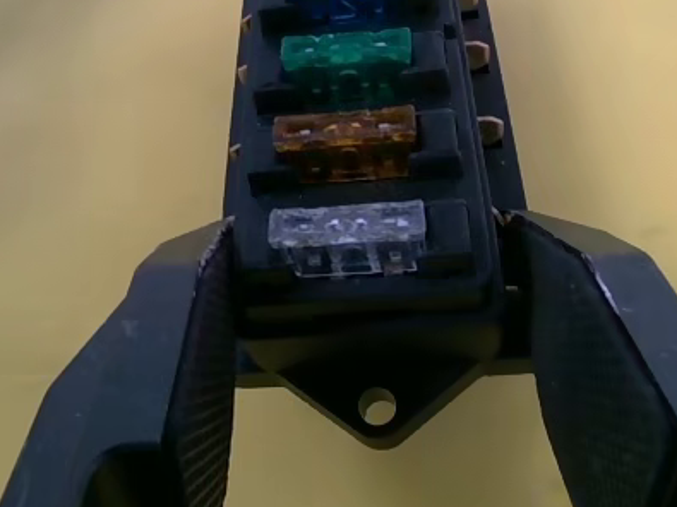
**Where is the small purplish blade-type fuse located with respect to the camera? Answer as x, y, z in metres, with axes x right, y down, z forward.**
(0.006, 0.007, 0.088)

